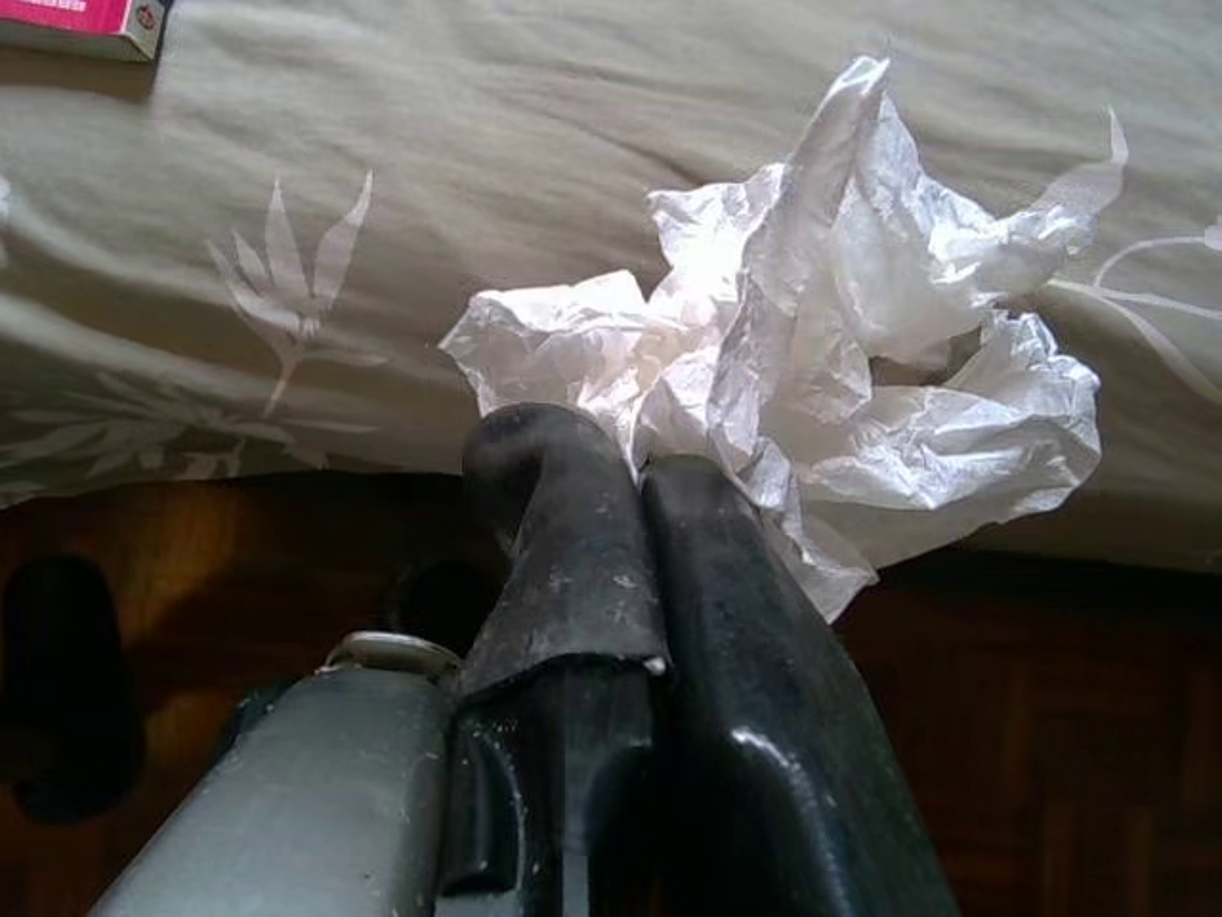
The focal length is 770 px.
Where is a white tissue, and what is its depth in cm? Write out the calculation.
Pixel: (829, 344)
Edges: (746, 182), (964, 534)
Apparent size = √((964 - 746)² + (534 - 182)²) = 414 px
Physical size ≈ 6.4 cm
Depth = focal length · physical size / apparent size = 770 · 6.4 / 414 = 11.9 cm
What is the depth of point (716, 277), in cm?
11.4
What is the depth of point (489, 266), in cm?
24.3
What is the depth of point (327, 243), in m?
0.240
